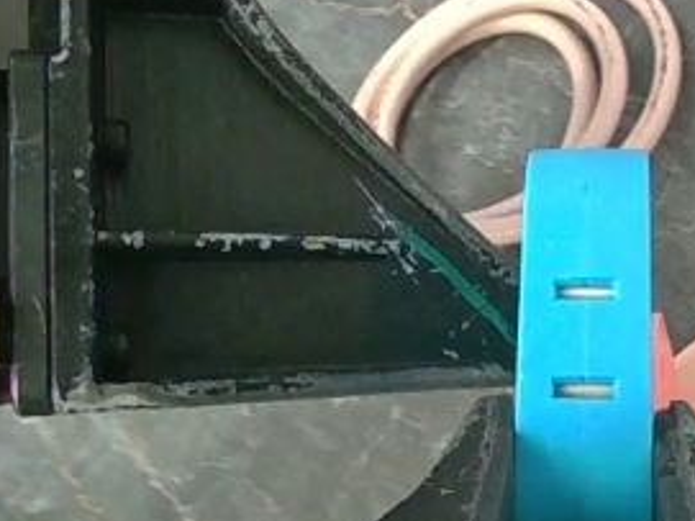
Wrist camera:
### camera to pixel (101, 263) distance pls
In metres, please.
0.170 m

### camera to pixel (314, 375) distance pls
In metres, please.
0.178 m

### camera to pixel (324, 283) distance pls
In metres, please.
0.181 m

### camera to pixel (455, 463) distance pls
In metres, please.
0.118 m

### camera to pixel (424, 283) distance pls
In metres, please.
0.184 m

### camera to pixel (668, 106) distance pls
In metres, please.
0.291 m

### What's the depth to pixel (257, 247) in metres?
0.177 m

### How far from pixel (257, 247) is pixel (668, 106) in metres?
0.156 m

